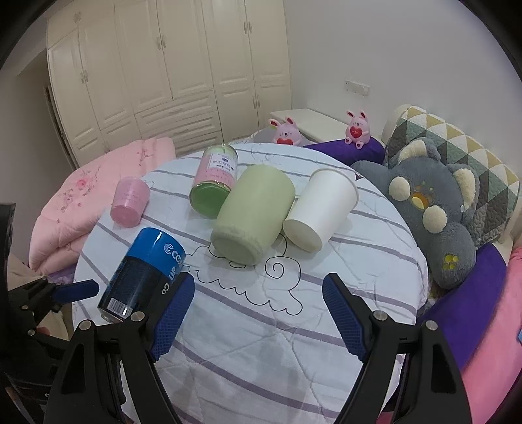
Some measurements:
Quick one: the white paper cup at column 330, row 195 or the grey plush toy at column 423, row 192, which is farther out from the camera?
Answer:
grey plush toy
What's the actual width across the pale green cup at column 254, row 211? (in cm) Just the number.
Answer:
7.0
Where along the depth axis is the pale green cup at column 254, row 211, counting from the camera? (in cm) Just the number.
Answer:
20.5
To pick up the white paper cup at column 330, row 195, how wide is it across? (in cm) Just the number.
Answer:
5.7
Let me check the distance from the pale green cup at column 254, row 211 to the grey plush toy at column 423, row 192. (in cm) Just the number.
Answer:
65.3
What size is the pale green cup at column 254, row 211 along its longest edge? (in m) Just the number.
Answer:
0.120
